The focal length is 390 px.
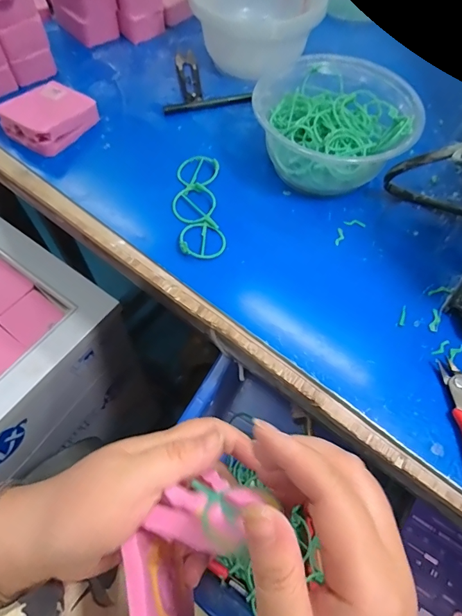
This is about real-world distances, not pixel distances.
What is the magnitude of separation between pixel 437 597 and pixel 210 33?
1.833 ft

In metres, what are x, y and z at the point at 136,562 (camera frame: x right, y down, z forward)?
(-0.045, 0.121, 0.185)

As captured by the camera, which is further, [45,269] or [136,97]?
[45,269]

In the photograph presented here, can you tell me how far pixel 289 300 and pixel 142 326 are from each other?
82.7 cm

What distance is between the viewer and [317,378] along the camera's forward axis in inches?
10.37

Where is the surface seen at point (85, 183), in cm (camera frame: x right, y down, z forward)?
(-12.9, -11.0, 34.4)

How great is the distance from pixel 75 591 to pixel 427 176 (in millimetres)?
417

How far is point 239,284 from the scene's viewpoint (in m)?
0.296

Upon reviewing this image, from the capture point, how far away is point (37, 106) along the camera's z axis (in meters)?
0.352

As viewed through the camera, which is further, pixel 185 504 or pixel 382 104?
pixel 382 104

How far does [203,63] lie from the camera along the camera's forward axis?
0.433 meters

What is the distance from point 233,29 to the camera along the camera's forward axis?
0.394 meters

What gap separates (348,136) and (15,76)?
33.6cm

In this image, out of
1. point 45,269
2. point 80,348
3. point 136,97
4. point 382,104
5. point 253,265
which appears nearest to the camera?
point 253,265

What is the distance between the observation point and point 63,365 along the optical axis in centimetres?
43.4

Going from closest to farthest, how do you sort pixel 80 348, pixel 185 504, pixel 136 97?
pixel 185 504
pixel 136 97
pixel 80 348

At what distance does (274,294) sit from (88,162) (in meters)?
0.216

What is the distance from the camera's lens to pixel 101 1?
412mm

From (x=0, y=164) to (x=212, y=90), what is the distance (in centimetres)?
22.0

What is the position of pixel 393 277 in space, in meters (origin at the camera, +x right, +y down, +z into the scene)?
(0.128, -0.024, 0.306)

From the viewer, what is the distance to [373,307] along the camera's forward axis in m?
0.292

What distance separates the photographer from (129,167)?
0.354 meters

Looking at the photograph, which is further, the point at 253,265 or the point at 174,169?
the point at 174,169
